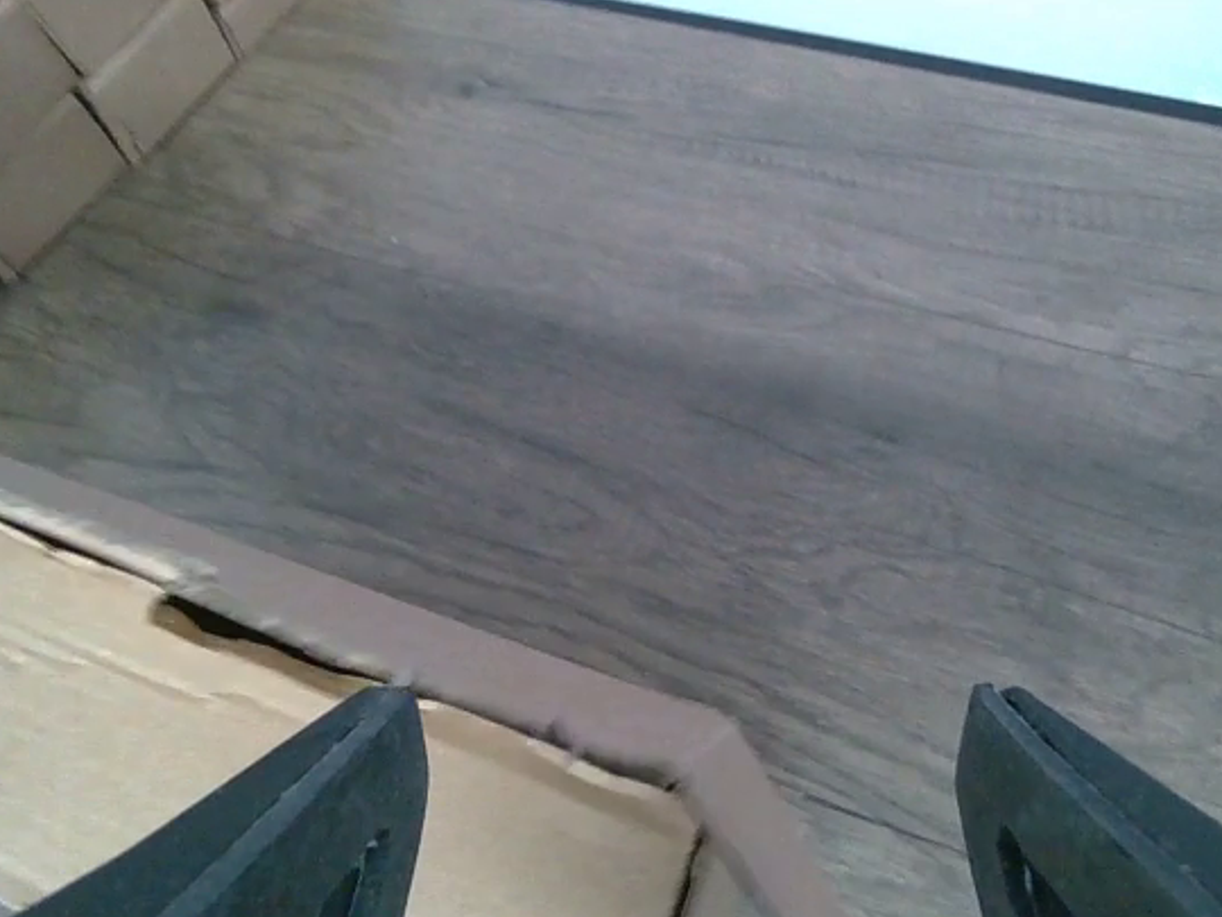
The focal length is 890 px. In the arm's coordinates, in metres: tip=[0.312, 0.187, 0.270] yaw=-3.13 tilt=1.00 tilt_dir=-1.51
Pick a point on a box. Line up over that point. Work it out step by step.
Box: pixel (116, 761)
Where the gripper would land: (718, 830)
Gap right in the image ≈ -0.116 m
Gap up in the image ≈ 0.011 m
Image right, in the arm's axes = (cos(yaw), sin(yaw)) = (cos(-3.13), sin(-3.13)) = (-1.000, -0.012)
Image up, in the arm's axes = (-sin(yaw), cos(yaw)) = (0.012, -1.000)
Move = gap right × image right + gap up × image up = -0.116 × (-1.000, -0.012) + 0.011 × (0.012, -1.000) = (0.116, -0.010) m
Goal = tip + move = (0.312, 0.187) + (0.116, -0.010) = (0.428, 0.177) m
Length of the move = √(0.116² + (-0.010)²) = 0.116 m
Lined up before moving (within 0.02 m)? 0.116 ≥ 0.02, so no
